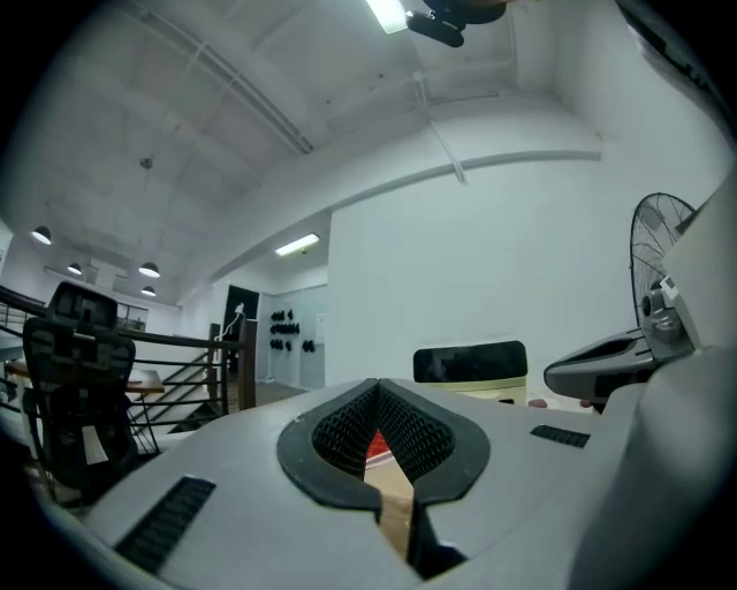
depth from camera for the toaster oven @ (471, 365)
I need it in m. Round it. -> Roughly 0.32 metres.
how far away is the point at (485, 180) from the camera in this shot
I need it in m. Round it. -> I'd say 0.86 metres.
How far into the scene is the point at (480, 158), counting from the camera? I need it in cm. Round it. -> Close to 85 centimetres.
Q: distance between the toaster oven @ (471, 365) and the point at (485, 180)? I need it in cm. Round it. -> They're about 112 centimetres apart.
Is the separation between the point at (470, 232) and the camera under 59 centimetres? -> no
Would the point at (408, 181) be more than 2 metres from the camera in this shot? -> no
